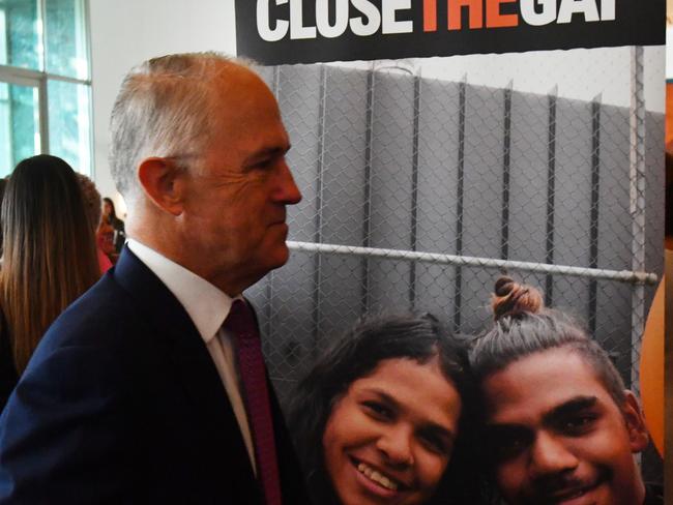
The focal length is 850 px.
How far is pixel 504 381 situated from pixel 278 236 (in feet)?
4.80

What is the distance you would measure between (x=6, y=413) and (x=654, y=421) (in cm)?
202

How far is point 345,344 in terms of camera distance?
271 centimetres

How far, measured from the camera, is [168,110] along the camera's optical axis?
1202 mm

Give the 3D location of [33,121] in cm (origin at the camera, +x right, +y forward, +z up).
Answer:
(-287, 802, 124)

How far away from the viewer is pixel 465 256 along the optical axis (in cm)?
259

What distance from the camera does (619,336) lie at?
2.53 meters

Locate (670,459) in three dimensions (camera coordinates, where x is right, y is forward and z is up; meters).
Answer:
(1.08, 2.73, -0.67)

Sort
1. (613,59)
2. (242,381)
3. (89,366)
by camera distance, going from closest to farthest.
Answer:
1. (89,366)
2. (242,381)
3. (613,59)

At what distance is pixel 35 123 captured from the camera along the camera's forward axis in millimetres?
8031

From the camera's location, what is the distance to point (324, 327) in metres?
2.73

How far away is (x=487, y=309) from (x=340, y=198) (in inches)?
22.7

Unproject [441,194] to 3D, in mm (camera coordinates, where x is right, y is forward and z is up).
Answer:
(326, 2623, 181)

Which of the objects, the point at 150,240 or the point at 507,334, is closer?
the point at 150,240

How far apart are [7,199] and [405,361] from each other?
126 cm

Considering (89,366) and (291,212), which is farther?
(291,212)

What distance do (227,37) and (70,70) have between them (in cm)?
453

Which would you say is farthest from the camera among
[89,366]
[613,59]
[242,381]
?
[613,59]

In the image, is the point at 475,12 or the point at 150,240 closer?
the point at 150,240

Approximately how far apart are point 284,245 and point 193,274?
0.18m

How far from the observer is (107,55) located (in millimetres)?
5973

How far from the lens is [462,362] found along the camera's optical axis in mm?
2623

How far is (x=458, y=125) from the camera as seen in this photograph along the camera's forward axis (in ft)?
8.47
